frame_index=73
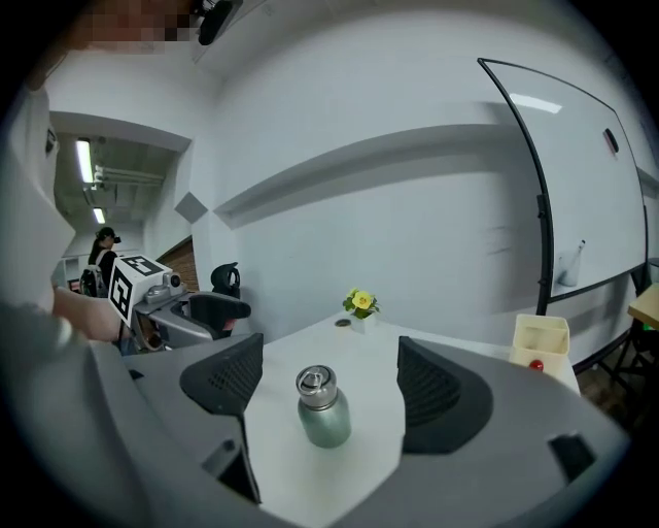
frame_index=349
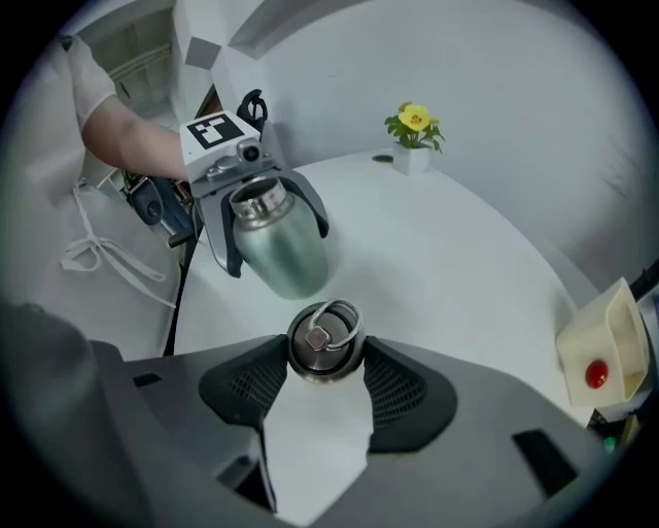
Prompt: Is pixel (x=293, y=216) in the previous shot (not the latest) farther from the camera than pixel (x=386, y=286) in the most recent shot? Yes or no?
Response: Yes

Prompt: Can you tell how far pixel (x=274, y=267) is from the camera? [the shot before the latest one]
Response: About 971 mm

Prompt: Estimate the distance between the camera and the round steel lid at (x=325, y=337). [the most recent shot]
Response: About 84 mm

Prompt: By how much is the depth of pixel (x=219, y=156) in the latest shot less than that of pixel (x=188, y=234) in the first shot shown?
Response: 1154 mm

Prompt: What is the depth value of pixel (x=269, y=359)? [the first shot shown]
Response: About 410 mm

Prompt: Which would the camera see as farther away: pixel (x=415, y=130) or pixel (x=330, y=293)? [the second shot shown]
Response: Pixel (x=415, y=130)

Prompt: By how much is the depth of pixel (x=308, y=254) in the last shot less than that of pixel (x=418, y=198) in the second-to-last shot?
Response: 491 mm

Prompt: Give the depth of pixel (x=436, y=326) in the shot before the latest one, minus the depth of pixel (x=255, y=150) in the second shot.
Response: 513 mm

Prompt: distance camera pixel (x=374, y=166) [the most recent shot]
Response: About 363 mm

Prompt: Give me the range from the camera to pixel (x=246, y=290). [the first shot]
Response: About 1118 mm

